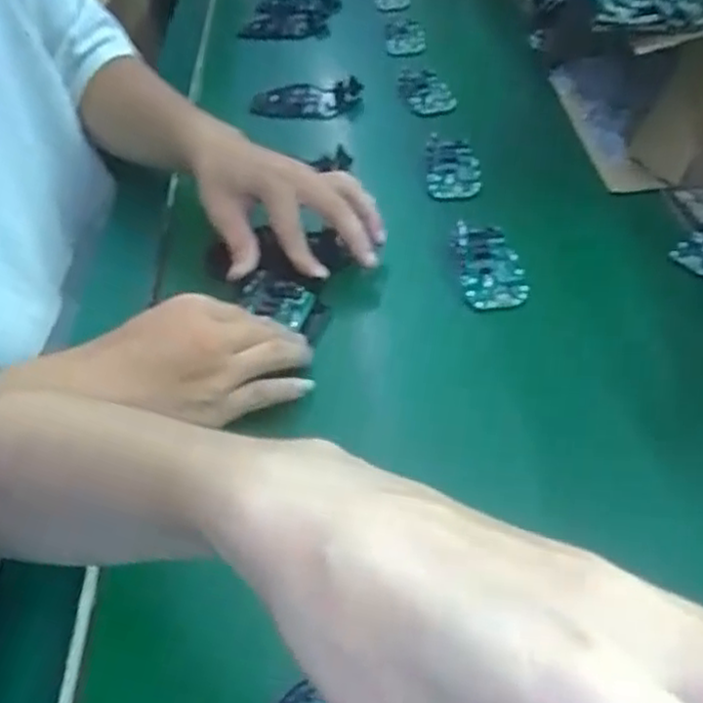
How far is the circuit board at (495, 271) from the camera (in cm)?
53.0
